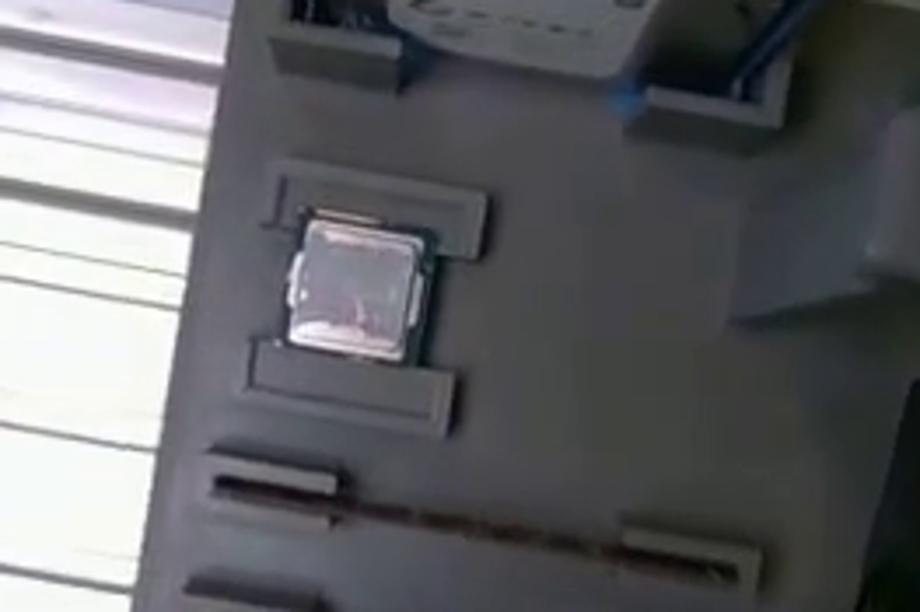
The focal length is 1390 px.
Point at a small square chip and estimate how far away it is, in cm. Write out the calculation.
Position in the image: (355, 274)
Edge pixels: (288, 276), (423, 299)
Apparent span = √((423 − 288)² + (299 − 276)²) = 137 px
Real span ≈ 3.5 cm
Distance = focal length × real span ÷ apparent span = 1390 × 3.5 ÷ 137 = 35.5 cm
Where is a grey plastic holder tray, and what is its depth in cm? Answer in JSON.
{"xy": [589, 519], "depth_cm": 36.8}
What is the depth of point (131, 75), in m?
0.369
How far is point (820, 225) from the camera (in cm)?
28.5
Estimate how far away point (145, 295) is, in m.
0.372
